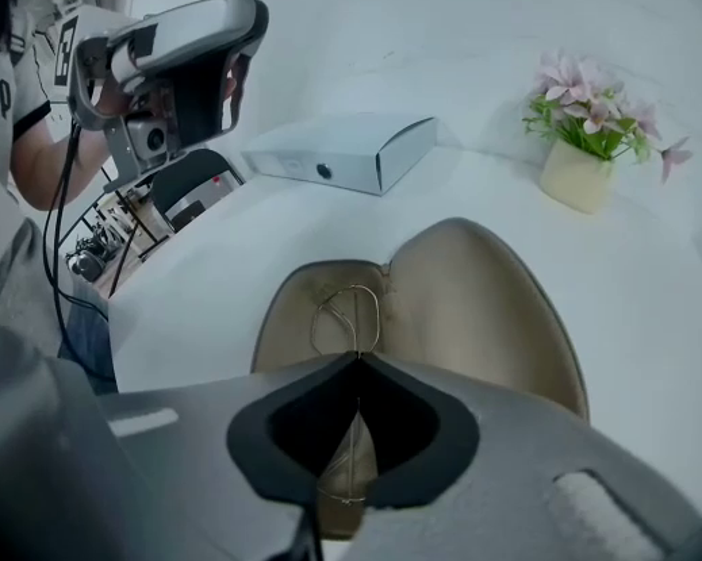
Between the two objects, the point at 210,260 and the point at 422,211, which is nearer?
the point at 422,211

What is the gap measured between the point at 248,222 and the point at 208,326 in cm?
16.5

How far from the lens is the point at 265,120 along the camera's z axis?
533 mm

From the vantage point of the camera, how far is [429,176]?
10.60 inches

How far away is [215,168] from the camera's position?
2.602 ft

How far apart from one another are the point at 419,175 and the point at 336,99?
318mm

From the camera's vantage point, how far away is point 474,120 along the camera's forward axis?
26.2 cm

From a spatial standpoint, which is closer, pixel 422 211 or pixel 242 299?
pixel 242 299

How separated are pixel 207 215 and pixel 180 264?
0.120 meters

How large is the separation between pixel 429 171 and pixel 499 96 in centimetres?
18.6

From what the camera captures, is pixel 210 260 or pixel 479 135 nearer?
pixel 210 260

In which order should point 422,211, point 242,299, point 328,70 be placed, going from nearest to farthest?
point 242,299 < point 422,211 < point 328,70

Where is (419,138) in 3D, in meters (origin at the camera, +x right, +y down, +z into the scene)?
(0.111, -0.227, 0.272)

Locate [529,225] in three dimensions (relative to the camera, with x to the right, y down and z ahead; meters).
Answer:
(0.206, -0.059, 0.183)

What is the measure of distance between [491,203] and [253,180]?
1.410 feet

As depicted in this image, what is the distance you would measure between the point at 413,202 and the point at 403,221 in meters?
0.040

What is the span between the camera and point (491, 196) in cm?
22.1

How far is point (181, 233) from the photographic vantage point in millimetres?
317

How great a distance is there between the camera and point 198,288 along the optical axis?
222 mm

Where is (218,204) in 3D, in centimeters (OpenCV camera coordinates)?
(-26.2, -14.2, 34.6)

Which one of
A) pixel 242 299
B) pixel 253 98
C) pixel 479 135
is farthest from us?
pixel 253 98

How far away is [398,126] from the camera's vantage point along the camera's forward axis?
25.1 cm

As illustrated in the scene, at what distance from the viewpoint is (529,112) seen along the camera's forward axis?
194 mm
